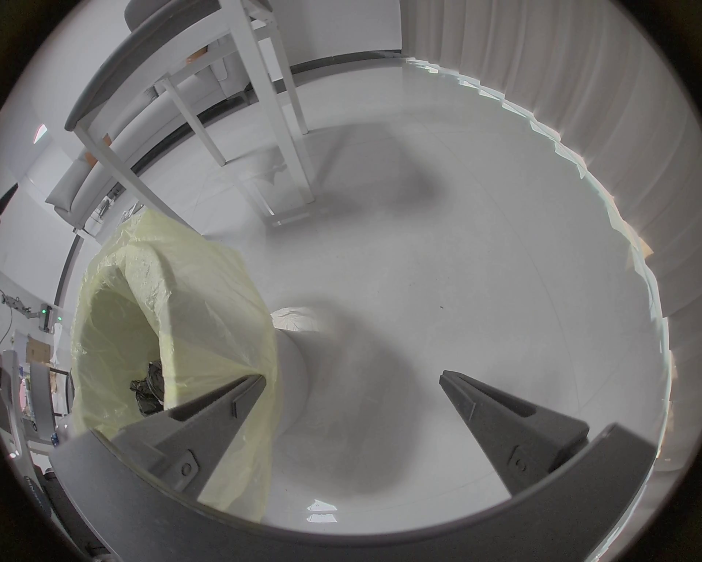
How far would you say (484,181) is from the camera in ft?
1.216

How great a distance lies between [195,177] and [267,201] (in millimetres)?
519

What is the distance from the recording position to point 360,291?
313 mm

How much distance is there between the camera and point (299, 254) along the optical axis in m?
0.357

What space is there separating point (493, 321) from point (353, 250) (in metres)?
0.272

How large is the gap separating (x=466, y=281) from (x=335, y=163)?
424 mm

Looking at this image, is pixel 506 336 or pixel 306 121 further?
pixel 306 121

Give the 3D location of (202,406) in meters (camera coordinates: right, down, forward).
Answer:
(-0.051, 0.043, 0.048)

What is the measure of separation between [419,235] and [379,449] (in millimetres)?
362

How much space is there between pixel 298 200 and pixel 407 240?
0.871ft

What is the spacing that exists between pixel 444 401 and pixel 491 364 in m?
0.095

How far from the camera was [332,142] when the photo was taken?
0.499 m

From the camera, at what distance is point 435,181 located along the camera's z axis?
15.12 inches

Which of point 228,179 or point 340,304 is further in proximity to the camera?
point 228,179

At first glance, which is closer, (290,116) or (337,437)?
(337,437)

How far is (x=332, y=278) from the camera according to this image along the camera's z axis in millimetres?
328

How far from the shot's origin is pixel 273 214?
1.348ft

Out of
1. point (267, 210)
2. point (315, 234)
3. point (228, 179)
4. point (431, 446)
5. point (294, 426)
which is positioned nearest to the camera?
point (431, 446)

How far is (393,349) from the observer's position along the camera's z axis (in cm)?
27.2

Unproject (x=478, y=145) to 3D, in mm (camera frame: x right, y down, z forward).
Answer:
(390, -412, 430)

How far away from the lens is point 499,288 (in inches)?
10.94

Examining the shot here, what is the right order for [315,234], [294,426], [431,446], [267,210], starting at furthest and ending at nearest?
1. [267,210]
2. [315,234]
3. [294,426]
4. [431,446]

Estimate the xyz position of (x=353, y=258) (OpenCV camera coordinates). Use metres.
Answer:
(0.005, -0.040, 0.337)
